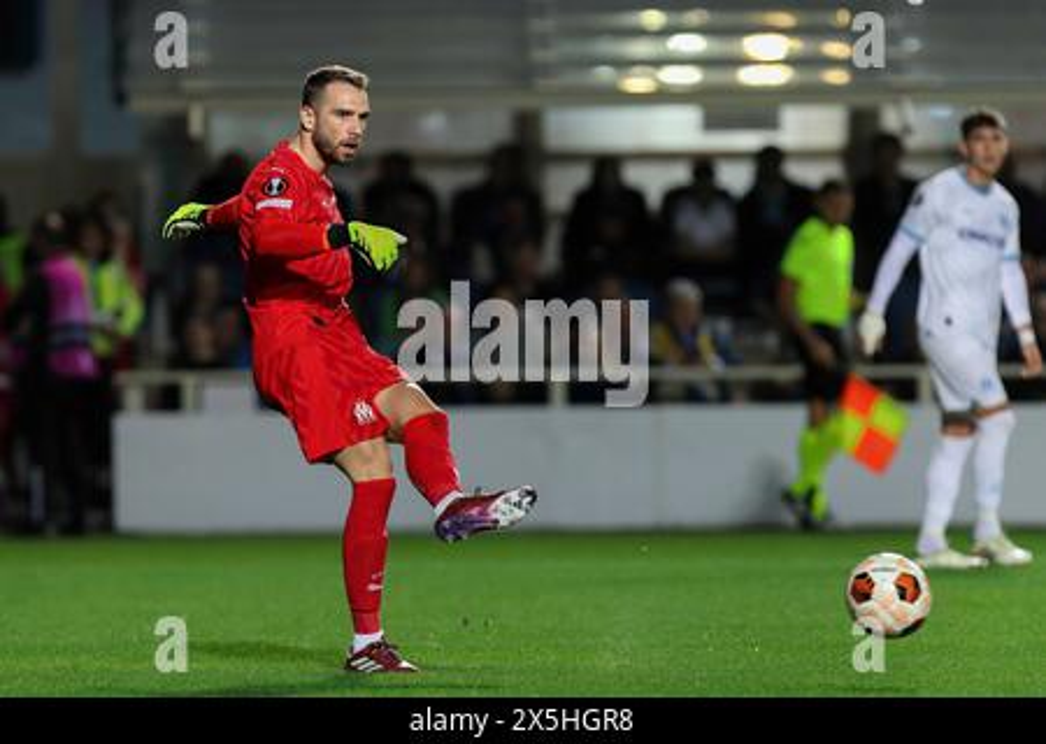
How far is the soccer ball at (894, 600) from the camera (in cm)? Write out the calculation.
Endpoints: (844, 594), (932, 594)
Real span: about 29.7 cm
Span in pixels = 932 - 844 = 88 px
Focal length: about 2950 px
Depth = focal length * real span / span in pixels = 2950 * 29.7 / 88 = 995.6 cm
